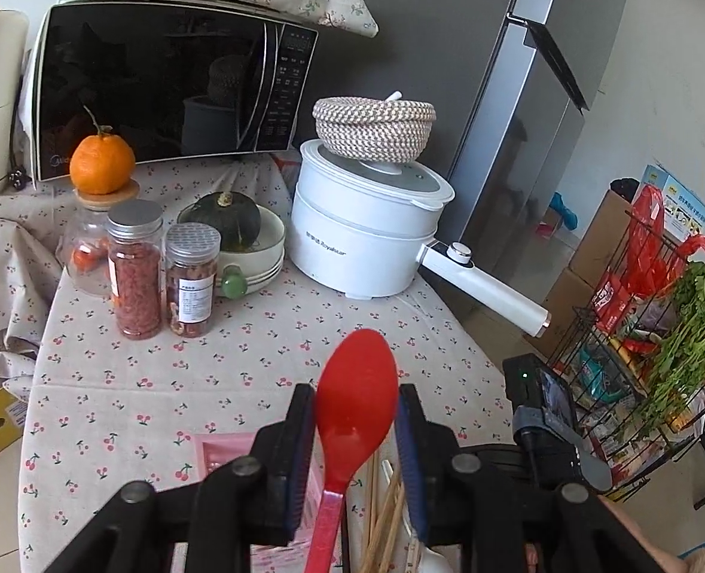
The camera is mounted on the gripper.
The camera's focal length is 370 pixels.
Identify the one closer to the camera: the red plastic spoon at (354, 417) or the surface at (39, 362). The red plastic spoon at (354, 417)
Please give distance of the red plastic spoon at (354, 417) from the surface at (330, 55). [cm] Approximately 86 cm
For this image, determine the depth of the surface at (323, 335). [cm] Approximately 46 cm
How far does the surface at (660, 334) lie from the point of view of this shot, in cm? Approximately 37 cm
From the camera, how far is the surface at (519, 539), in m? Approximately 0.05 m
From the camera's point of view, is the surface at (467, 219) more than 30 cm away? Yes
